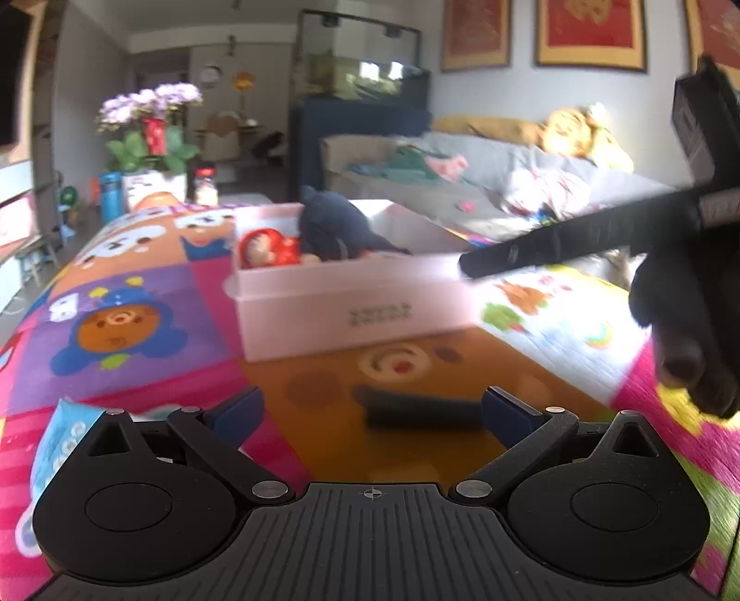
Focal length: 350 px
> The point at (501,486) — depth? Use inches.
The point at (501,486) sits about 2.4 in away.
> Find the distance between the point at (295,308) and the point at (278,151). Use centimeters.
Roughly 399.5 cm in a straight line.
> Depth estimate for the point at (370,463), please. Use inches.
The camera is 6.6 in from the point at (370,463).
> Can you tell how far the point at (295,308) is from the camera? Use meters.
0.224 m from the camera.
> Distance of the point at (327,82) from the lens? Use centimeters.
About 215.0 cm from the camera.
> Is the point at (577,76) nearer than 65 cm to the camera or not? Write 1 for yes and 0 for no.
0
